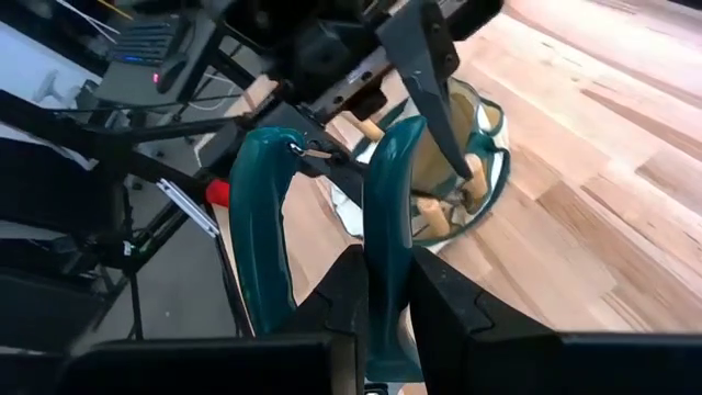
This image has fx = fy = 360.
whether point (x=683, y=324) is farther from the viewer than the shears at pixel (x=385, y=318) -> yes
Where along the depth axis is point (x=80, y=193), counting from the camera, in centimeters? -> It's about 270.3cm away.
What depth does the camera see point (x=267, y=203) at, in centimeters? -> 9.0cm.
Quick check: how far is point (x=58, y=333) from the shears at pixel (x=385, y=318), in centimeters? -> Approximately 319.6cm.
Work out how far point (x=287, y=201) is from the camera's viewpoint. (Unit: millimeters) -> The depth is 649mm.
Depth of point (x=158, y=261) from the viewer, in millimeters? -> Its depth is about 2358mm.
